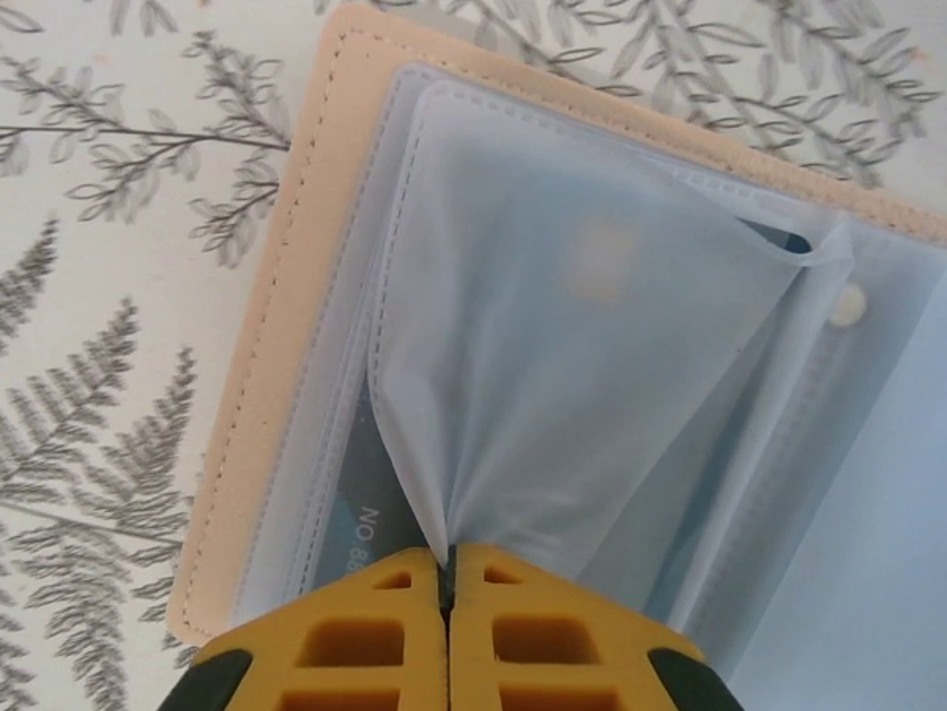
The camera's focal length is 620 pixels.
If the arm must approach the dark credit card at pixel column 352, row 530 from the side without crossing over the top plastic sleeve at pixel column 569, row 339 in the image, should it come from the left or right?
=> left
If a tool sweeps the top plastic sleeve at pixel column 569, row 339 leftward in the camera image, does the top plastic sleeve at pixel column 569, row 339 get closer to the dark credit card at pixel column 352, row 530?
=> yes
